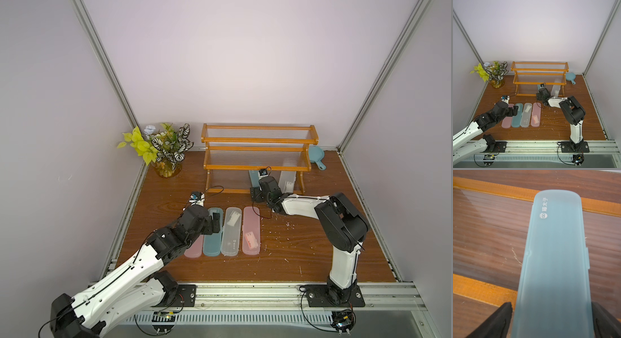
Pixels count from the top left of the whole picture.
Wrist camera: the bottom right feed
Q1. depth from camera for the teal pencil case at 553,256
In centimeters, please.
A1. 11.4 centimeters

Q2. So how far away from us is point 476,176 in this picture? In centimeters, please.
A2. 24.3 centimeters

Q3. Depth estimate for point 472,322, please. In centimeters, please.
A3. 12.5 centimeters

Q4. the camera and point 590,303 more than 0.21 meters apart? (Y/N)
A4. N

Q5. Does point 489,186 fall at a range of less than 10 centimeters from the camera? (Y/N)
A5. N

